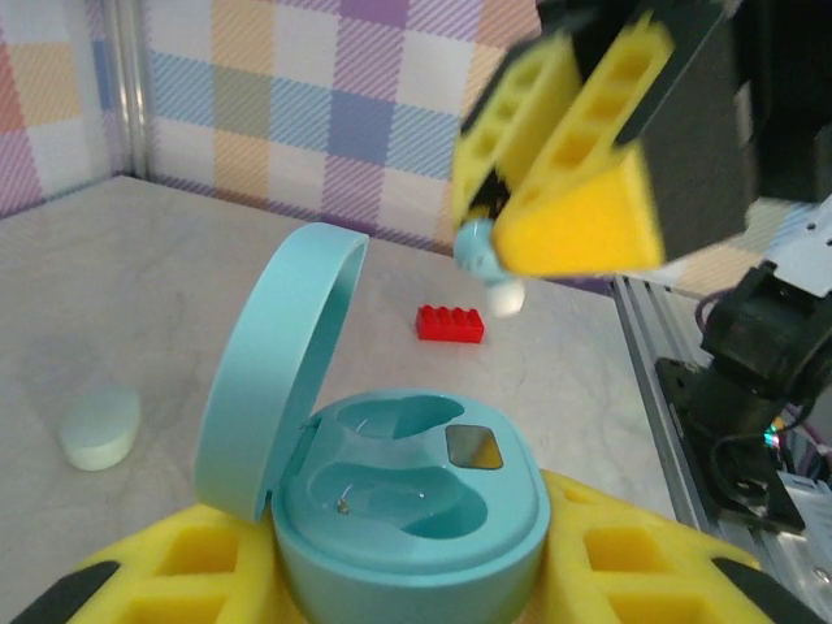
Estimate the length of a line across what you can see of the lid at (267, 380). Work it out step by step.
Real size ~ 4.0 cm
Opposite edges: (220, 509), (325, 225)
Size in pixels = sqrt((325 - 220)**2 + (509 - 225)**2) = 303 px
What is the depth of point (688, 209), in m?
0.12
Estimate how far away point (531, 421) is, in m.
0.43
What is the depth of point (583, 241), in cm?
12.1
